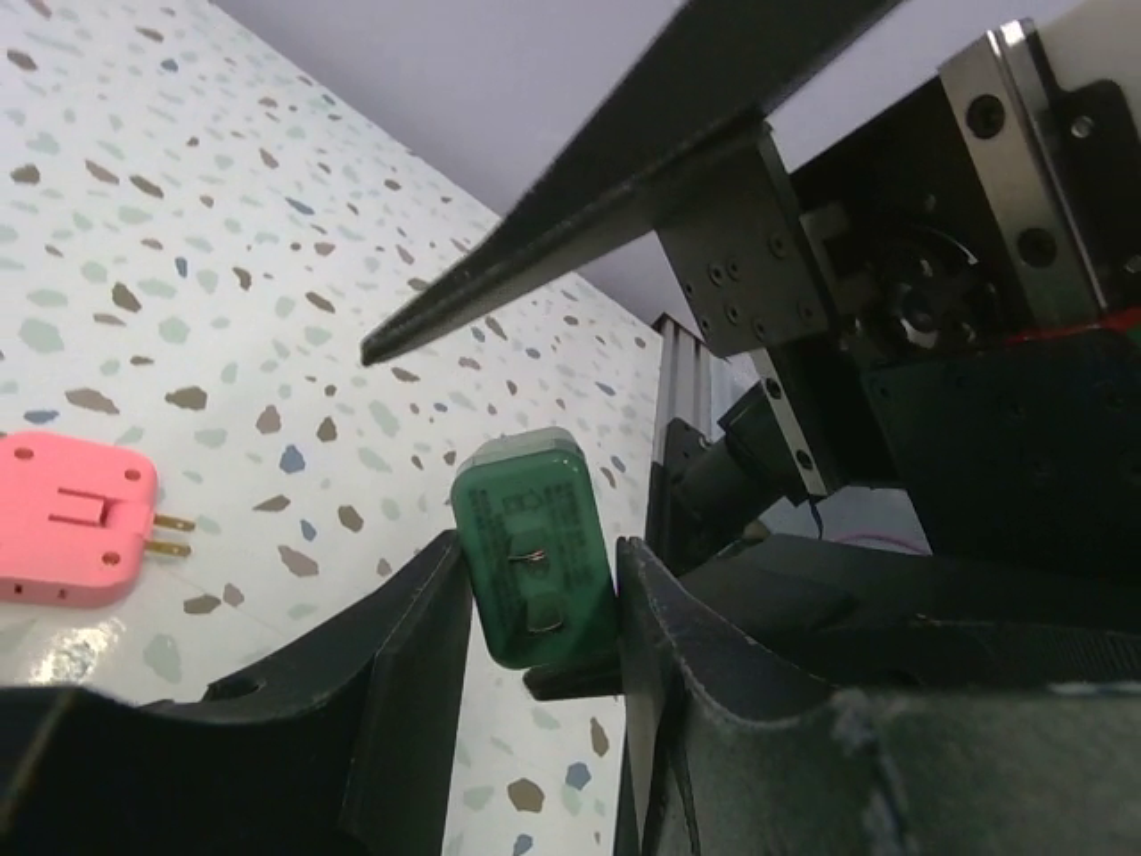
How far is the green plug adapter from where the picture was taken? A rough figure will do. 0.13 m.
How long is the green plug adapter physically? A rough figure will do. 0.04 m.
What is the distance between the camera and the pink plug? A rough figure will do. 0.26 m.
